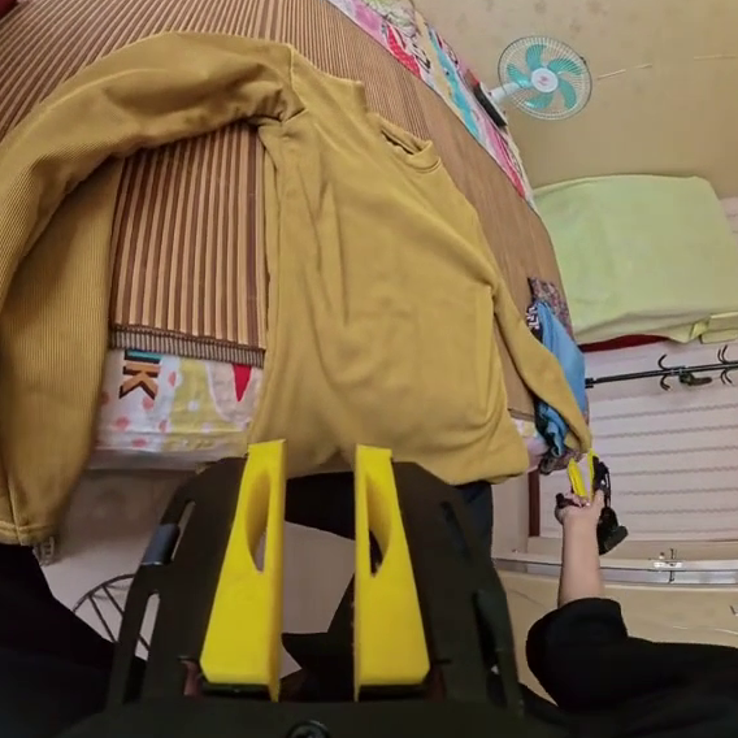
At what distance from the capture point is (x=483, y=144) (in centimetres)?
120.0

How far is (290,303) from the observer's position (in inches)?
13.57

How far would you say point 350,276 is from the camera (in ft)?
1.395

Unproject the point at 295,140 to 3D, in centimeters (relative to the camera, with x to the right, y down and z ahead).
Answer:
(-7.9, -28.1, 40.5)

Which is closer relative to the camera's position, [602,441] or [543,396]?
[543,396]

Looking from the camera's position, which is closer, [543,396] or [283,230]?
[283,230]

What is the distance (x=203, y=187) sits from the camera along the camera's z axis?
0.316 meters

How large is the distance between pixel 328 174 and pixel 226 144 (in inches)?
5.14

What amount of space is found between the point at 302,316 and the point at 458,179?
0.715m

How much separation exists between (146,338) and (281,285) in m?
0.138

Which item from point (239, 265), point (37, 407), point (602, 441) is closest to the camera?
point (37, 407)

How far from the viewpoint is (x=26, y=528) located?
0.632 ft

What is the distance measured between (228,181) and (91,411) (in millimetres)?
260

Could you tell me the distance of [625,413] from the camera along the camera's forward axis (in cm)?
247.0

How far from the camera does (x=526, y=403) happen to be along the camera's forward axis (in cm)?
94.1

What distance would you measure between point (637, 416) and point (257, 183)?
119.07 inches

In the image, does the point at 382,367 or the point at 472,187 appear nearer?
the point at 382,367

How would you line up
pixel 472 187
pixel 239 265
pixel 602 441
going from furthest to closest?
pixel 602 441, pixel 472 187, pixel 239 265

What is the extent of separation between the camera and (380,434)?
42.1 centimetres

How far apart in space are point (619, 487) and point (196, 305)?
318.6cm

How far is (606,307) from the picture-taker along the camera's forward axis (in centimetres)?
219.1

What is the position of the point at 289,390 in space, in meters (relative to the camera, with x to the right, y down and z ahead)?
(-0.073, 0.019, 0.334)

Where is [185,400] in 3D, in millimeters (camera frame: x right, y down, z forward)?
(-151, 21, 278)
